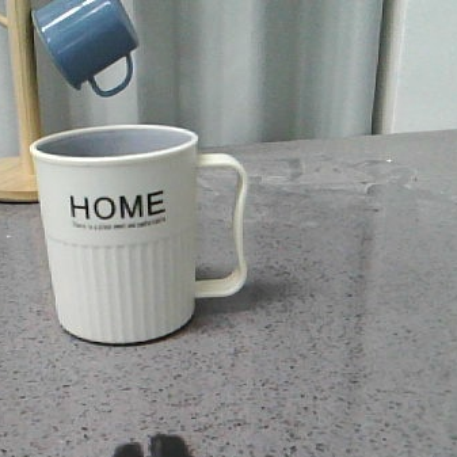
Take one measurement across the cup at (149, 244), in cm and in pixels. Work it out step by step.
Physical size ≈ 11.9 cm
Edge pixels: (133, 125), (163, 337)
Size in pixels = √((163 - 133)² + (337 - 125)²) = 214 px
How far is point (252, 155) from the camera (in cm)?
72.0
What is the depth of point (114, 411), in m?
0.288
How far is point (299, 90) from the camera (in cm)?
77.2
